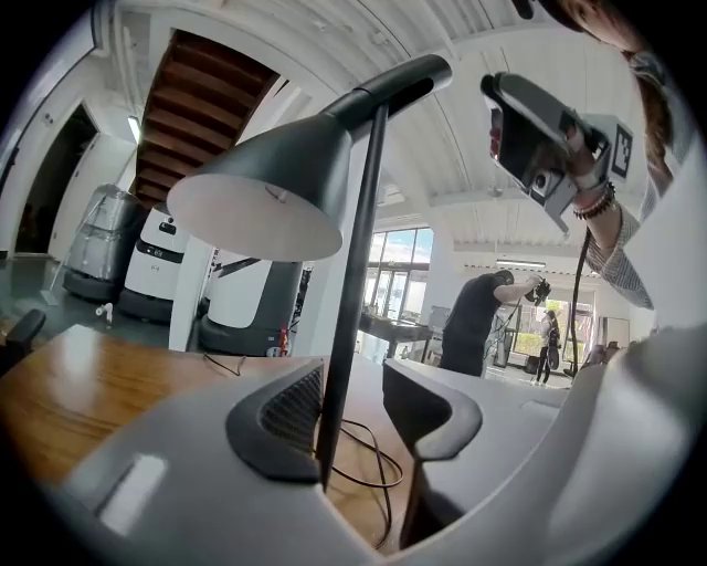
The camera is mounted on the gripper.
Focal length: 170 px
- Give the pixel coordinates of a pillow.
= No pillow in view
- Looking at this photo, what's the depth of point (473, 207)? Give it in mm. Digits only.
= 2369
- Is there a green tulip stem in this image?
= No
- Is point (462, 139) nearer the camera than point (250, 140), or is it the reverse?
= point (250, 140)
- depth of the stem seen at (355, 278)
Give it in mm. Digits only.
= 83
